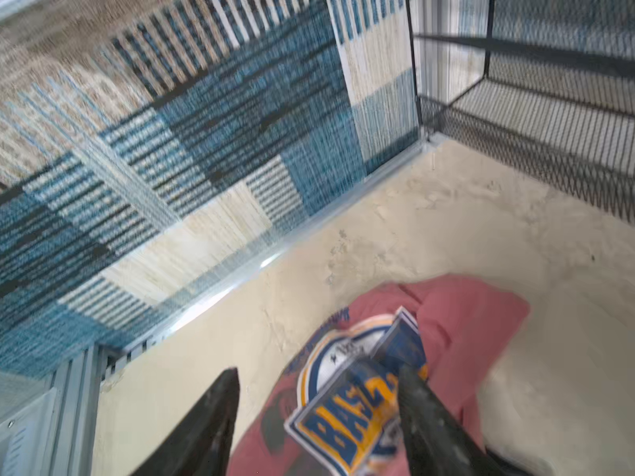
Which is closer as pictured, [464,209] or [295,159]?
[464,209]

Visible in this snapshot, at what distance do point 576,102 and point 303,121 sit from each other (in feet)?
1.106

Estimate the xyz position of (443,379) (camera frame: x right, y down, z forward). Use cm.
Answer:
(10.6, 11.1, 22.4)

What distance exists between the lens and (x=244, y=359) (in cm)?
35.5

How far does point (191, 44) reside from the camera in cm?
30.1

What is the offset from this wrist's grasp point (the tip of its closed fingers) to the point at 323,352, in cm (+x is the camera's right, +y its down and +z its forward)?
(0.7, 5.5, 16.8)

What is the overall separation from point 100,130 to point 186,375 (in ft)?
1.010

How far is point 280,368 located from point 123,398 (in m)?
0.244

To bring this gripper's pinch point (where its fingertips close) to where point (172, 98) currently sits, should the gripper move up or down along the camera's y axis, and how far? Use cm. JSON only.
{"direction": "up", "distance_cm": 20.7}

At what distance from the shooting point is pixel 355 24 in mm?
372

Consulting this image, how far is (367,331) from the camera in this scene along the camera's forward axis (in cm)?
28.9

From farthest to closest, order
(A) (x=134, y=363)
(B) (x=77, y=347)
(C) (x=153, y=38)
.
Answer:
(B) (x=77, y=347), (A) (x=134, y=363), (C) (x=153, y=38)

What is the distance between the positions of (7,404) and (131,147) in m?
0.464

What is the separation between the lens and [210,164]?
0.387m

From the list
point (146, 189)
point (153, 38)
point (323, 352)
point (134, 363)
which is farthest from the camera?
point (134, 363)

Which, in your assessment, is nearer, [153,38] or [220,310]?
[153,38]

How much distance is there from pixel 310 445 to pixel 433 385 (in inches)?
4.34

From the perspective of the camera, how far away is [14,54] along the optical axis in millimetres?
248

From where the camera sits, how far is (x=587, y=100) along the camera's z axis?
0.970 ft

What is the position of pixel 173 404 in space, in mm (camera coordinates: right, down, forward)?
(-187, 203, 352)

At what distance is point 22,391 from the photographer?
0.447 m

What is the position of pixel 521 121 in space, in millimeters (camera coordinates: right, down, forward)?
(273, -146, 355)

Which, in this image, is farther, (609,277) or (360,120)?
(360,120)

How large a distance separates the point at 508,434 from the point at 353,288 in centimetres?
19.7

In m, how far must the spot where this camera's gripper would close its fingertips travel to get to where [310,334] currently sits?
0.256

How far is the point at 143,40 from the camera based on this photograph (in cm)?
28.1

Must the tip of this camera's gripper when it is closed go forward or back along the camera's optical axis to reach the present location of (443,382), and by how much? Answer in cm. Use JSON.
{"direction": "forward", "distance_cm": 12.9}
